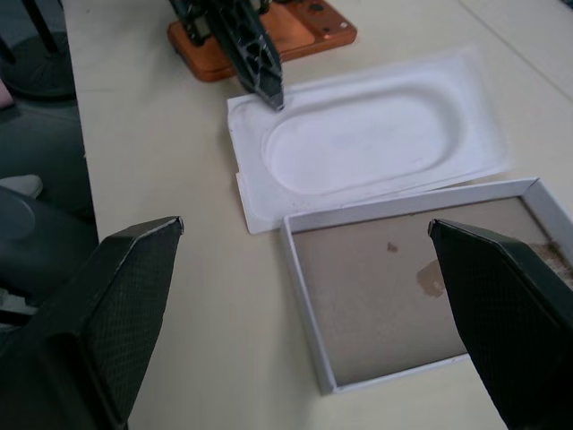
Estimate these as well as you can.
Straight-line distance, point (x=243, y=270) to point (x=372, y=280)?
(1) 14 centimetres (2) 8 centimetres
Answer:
2
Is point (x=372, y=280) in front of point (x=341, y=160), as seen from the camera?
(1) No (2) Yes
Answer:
2
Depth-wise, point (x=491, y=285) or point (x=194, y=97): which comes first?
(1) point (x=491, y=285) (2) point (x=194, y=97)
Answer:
1
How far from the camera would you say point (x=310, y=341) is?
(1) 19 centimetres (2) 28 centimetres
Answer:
1
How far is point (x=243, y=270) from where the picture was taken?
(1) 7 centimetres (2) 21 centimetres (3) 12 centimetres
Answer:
2
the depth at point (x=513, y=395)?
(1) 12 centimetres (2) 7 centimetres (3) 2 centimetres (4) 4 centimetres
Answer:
2
